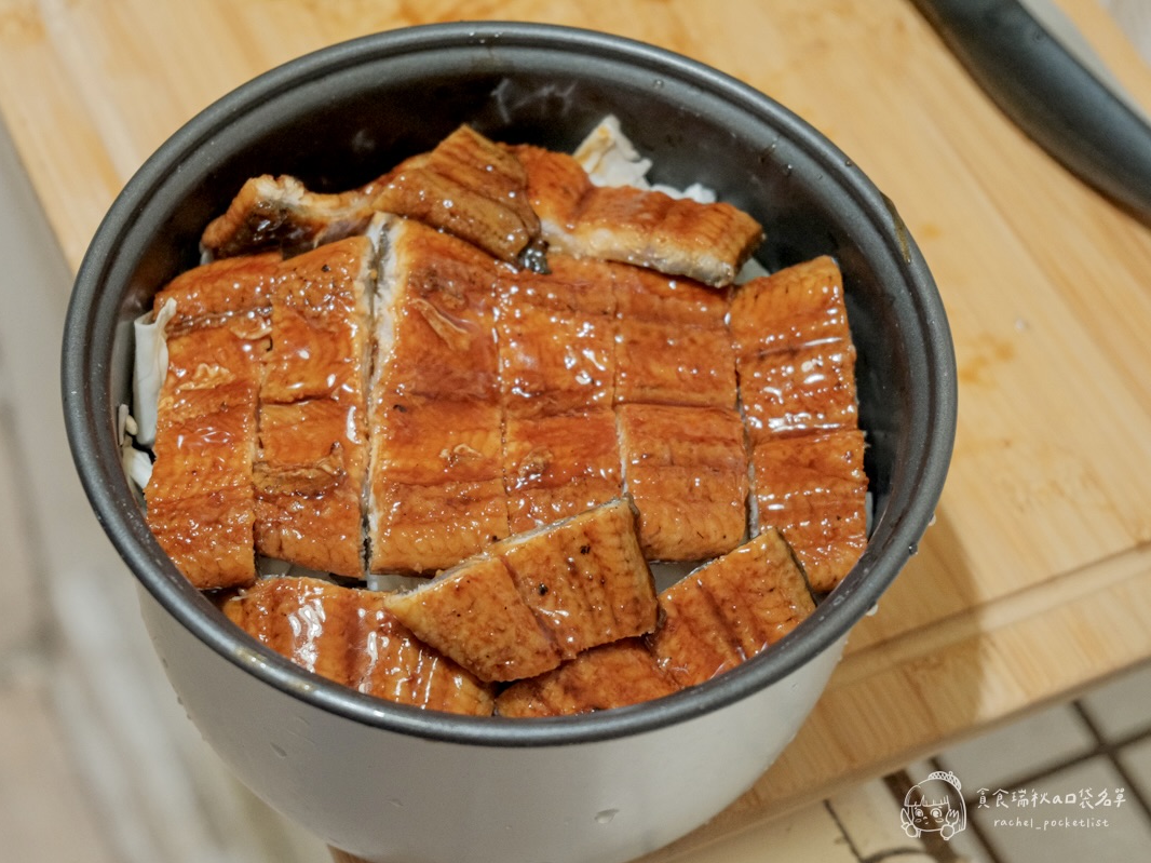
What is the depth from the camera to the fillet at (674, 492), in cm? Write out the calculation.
Edges: (682, 406), (682, 561)
True size across the view ≈ 3.9 cm
Size in the image = 561 - 406 = 155 px
Focal length ≈ 2340 px
Depth = focal length * true size / size in the image = 2340 * 3.9 / 155 = 58.9 cm
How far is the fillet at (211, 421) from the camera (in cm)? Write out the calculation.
Edges: (220, 261), (197, 587)
True size across the view ≈ 8.3 cm
Size in the image = sqrt((220 - 197)^2 + (587 - 261)^2) = 327 px
Depth = focal length * true size / size in the image = 2340 * 8.3 / 327 = 59.4 cm
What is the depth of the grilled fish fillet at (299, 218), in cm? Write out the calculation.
Edges: (205, 229), (539, 231)
True size across the view ≈ 8.9 cm
Size in the image = sqrt((539 - 205)^2 + (231 - 229)^2) = 334 px
Depth = focal length * true size / size in the image = 2340 * 8.9 / 334 = 62.4 cm
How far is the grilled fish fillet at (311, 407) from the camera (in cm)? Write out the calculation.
Edges: (315, 248), (306, 567)
True size across the view ≈ 8.1 cm
Size in the image = sqrt((315 - 306)^2 + (567 - 248)^2) = 319 px
Depth = focal length * true size / size in the image = 2340 * 8.1 / 319 = 59.4 cm
